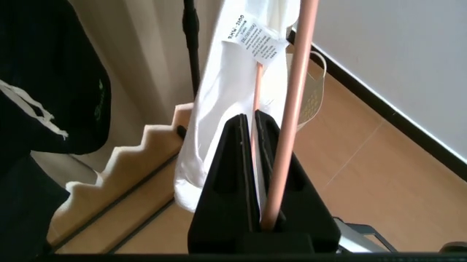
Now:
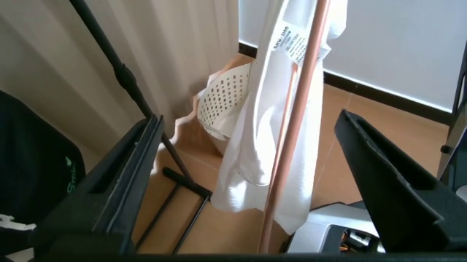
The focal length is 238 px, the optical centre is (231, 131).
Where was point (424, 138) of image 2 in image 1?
[441, 189]
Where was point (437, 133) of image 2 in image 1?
[456, 189]
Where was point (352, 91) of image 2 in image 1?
[387, 118]
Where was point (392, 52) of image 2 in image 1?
[447, 93]
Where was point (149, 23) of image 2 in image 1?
out of view
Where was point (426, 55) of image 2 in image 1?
out of view
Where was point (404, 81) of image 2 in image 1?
[445, 127]
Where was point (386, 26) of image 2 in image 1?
[454, 64]
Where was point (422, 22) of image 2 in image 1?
out of view
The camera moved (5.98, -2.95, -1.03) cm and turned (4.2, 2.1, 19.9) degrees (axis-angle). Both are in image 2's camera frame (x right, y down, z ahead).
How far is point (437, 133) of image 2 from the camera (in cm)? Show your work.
Match in image 1: (456, 189)
Lens distortion: small
Corrected for the turn = (456, 189) rotated by (-4.2, -2.1, -19.9) degrees = (451, 128)
Shift in x = 451 - 437 = 14 px
Pixels from centre = 451 - 231 = 220 px
Depth = (focal length * move right - pixels from centre * move ahead) / shift = (238 * 5.98 - 220 * (-1.03)) / 14 = (1423.24 - (-226.6)) / 14 = 1649.84 / 14 = 117.8 cm
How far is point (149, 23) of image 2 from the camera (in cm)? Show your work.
Match in image 1: out of view, so can't triangulate
Depth by eye ~ 82.3 cm
